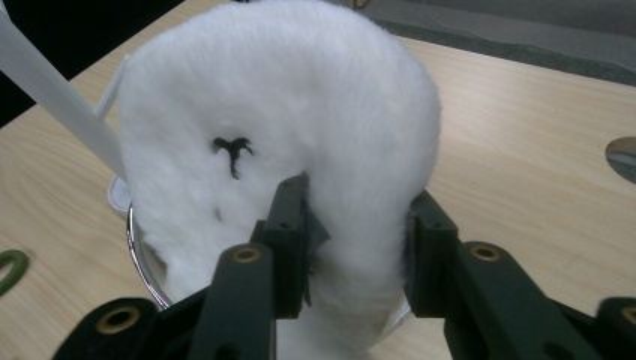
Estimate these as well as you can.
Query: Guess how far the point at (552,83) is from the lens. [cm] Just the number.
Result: 29
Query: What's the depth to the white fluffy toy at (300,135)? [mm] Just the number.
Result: 94
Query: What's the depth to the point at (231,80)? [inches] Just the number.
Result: 4
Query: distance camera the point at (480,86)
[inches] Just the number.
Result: 12
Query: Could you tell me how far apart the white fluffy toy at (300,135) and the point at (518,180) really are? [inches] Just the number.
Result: 8
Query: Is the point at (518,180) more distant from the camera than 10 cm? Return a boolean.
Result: True
